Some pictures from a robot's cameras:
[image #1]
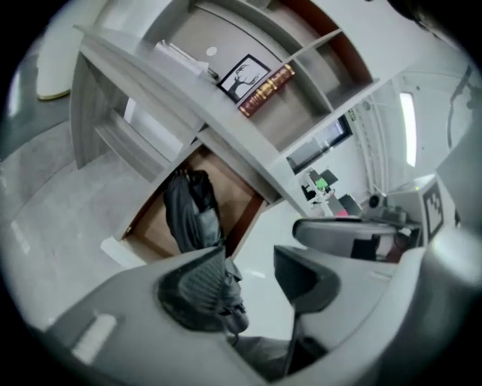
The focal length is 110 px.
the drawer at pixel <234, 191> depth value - 28.6 cm
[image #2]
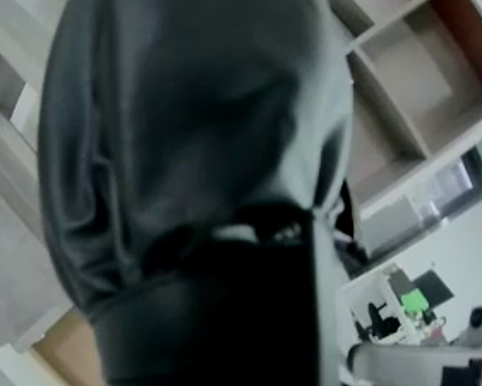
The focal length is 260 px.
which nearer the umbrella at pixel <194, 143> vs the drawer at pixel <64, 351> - the umbrella
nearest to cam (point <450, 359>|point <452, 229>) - point <450, 359>
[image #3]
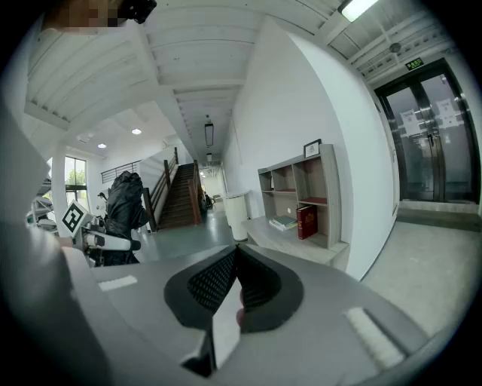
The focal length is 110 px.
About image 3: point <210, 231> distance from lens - 244.0 cm
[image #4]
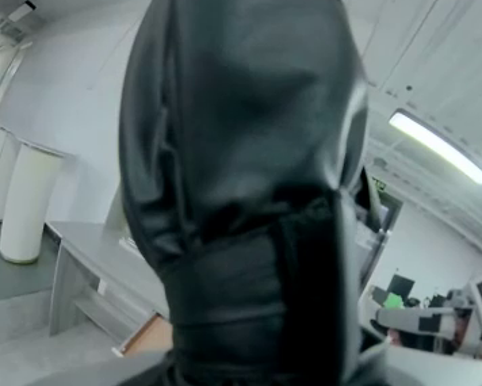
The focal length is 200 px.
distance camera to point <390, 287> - 265.6 cm
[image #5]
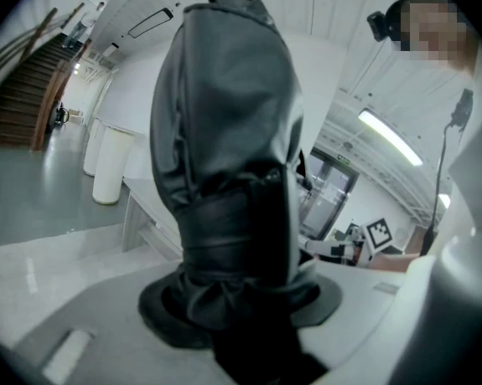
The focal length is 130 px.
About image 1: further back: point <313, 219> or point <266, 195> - point <266, 195>
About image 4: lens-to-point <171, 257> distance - 7.8 cm
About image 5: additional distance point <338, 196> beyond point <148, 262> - 223.8 cm
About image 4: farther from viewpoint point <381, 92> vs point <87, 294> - point <381, 92>
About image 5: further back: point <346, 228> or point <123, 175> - point <346, 228>
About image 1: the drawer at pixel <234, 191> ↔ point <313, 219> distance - 20.7 cm
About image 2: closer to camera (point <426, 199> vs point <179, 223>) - point <179, 223>
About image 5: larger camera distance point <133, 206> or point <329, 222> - point <329, 222>
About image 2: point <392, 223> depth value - 337.7 cm
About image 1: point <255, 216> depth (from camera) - 24.2 cm
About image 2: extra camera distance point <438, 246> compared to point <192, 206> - 311.9 cm
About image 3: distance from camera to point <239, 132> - 207.0 cm
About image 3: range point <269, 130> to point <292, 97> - 44.6 cm
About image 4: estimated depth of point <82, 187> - 139.3 cm
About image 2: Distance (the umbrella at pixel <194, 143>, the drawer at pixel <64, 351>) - 27.4 cm
